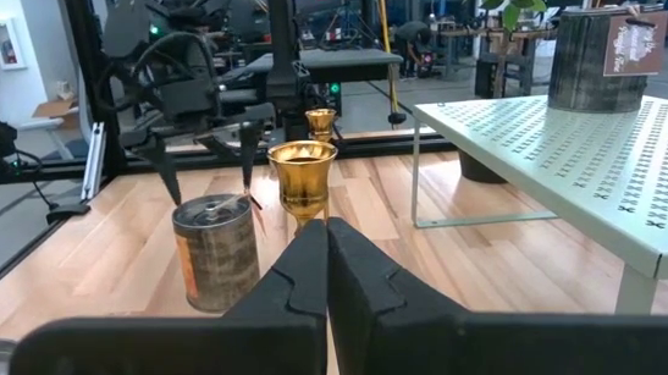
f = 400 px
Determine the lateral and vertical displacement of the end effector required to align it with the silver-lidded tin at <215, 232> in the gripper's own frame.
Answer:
7.4 cm left and 11.7 cm down
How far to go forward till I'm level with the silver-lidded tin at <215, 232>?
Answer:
20.4 cm
